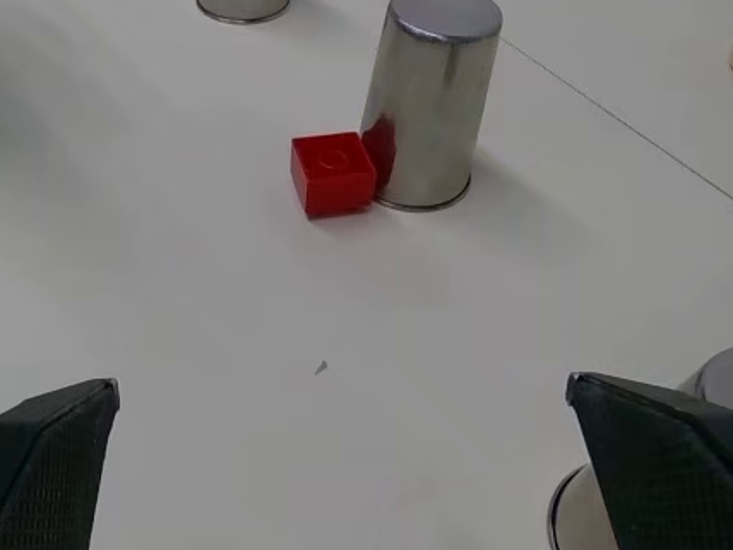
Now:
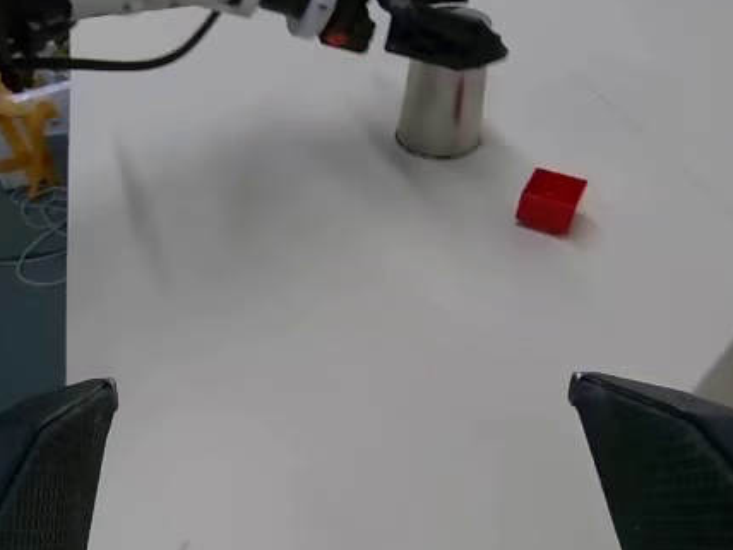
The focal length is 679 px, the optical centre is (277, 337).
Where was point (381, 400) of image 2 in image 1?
[111, 171]
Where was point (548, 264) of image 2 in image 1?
[257, 41]
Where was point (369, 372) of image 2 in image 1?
[97, 152]
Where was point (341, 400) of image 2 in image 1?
[73, 178]
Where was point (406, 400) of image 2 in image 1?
[135, 167]
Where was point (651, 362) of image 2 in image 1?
[351, 103]
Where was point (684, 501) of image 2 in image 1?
on the gripper
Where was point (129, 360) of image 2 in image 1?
out of view
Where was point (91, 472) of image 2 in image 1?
on the gripper
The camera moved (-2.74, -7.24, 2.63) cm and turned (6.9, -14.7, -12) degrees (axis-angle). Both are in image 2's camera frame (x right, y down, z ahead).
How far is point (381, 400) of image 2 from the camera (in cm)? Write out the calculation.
In image 1: (111, 171)
Lens distortion: small
Corrected for the turn = (111, 171) rotated by (-6.9, 14.7, 12) degrees = (317, 247)
Shift in y = 247 − 400 = -153 px
Pixels from centre = 247 − 337 = -90 px
Depth = (focal length × move down − pixels from centre × move ahead) / shift = (679 × (-7.24) − (-90) × 2.63) / (-153) = (-4915.96 − (-236.7)) / (-153) = -4679.26 / (-153) = 30.6 cm
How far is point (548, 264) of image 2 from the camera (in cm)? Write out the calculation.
In image 1: (257, 41)
Lens distortion: small
Corrected for the turn = (257, 41) rotated by (-6.9, 14.7, 12) degrees = (484, 145)
Shift in y = 145 − 264 = -119 px
Pixels from centre = 145 − 337 = -192 px
Depth = (focal length × move down − pixels from centre × move ahead) / shift = (679 × (-7.24) − (-192) × 2.63) / (-119) = (-4915.96 − (-504.96)) / (-119) = -4411 / (-119) = 37.1 cm
